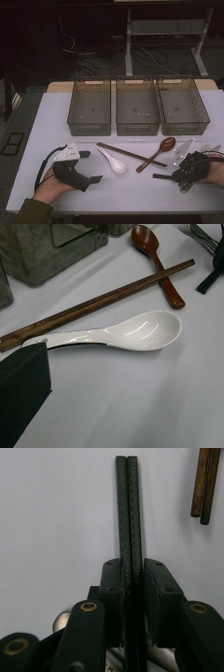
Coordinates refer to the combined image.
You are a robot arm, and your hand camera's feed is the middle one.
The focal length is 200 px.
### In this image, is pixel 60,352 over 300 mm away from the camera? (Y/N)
N

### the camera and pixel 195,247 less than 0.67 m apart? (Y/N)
Y

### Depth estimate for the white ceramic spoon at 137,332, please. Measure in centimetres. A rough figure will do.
18 cm

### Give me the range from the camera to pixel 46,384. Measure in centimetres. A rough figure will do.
8 cm

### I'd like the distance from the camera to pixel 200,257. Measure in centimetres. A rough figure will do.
30 cm

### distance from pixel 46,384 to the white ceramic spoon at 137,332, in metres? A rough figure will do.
0.11 m

